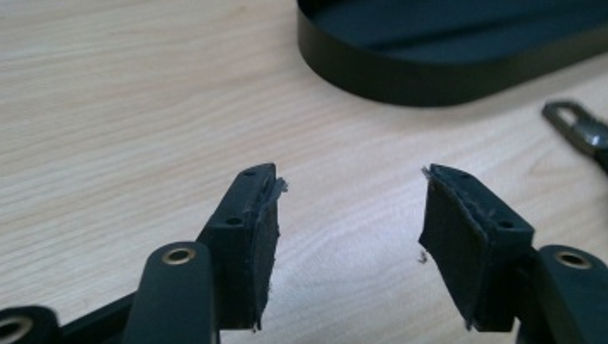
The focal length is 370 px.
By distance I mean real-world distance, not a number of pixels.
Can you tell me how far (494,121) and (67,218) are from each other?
212mm

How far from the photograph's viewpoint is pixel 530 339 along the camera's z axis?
0.208 ft

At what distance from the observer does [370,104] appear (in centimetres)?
20.6

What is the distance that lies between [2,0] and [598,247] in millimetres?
405

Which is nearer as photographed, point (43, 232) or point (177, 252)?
point (177, 252)

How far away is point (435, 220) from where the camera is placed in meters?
0.095

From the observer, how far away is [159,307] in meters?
0.056

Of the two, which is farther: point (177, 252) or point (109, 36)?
point (109, 36)

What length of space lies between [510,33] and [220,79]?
0.654 feet

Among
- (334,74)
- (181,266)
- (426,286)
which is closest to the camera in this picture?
(181,266)

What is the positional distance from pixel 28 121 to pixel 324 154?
0.157m

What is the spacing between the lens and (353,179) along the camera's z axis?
172 millimetres

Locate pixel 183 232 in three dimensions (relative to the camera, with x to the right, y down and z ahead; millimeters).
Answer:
(-50, 25, 154)

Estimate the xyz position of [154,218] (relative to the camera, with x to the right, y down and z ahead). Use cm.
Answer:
(-6.3, 2.0, 15.9)

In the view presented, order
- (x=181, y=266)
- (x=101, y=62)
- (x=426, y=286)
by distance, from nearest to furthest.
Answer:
(x=181, y=266)
(x=426, y=286)
(x=101, y=62)

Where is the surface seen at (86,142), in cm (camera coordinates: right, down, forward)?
(-10.9, -1.5, 18.8)

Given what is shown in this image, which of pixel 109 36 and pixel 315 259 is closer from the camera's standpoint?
pixel 315 259

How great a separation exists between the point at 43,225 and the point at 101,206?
2.3 cm

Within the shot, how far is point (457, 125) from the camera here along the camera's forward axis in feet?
0.637

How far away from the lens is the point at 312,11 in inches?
10.46

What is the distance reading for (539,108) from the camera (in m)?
0.202

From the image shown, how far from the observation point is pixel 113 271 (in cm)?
14.3

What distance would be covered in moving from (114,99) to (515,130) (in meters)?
0.219
